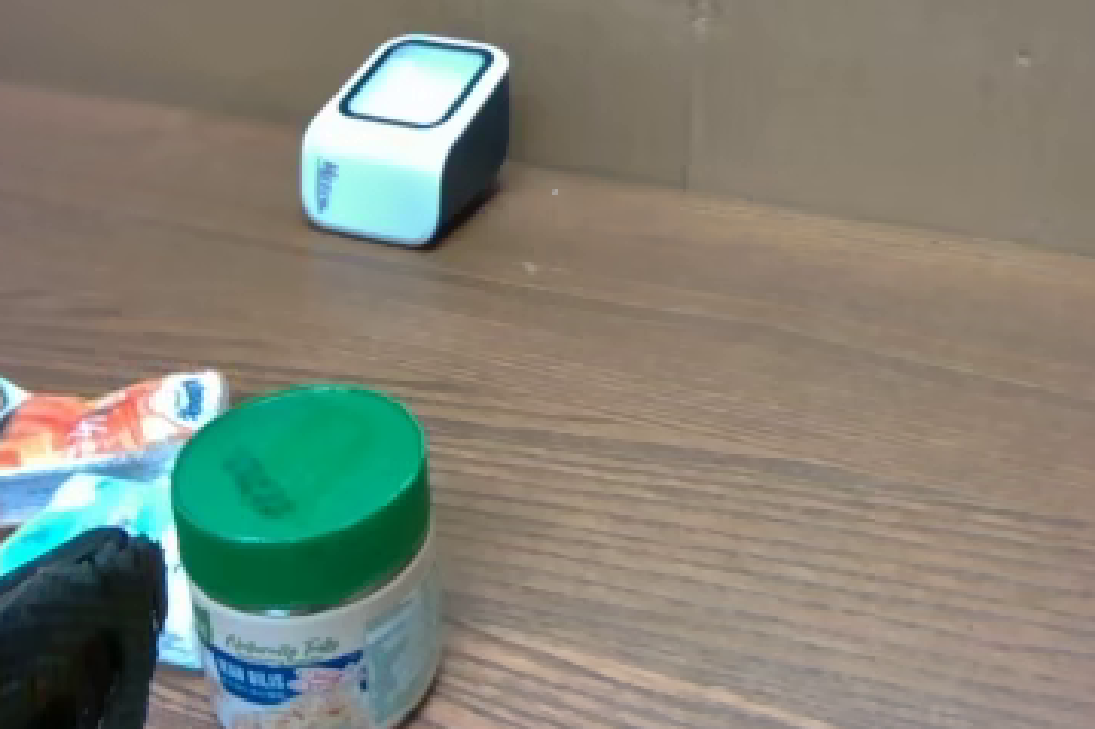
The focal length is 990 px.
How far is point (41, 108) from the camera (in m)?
0.732
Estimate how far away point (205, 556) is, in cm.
24.0
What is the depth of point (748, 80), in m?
0.615
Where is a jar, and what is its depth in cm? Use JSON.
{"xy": [303, 471], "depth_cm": 26.0}
